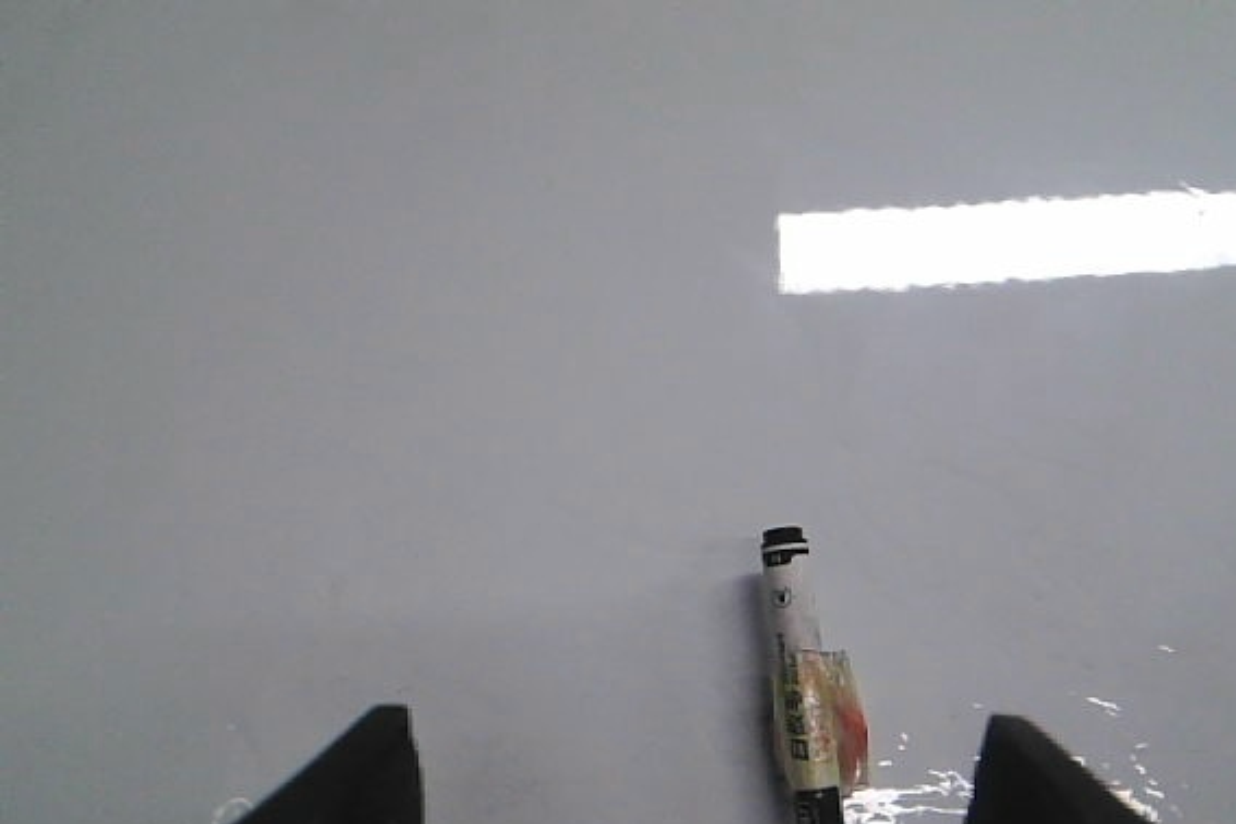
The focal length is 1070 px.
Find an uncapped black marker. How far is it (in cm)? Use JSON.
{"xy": [814, 740], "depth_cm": 32.9}
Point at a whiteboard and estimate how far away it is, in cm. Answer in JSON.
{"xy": [437, 328], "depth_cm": 38.9}
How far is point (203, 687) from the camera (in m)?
0.362
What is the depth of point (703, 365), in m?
0.384
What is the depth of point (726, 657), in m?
0.361
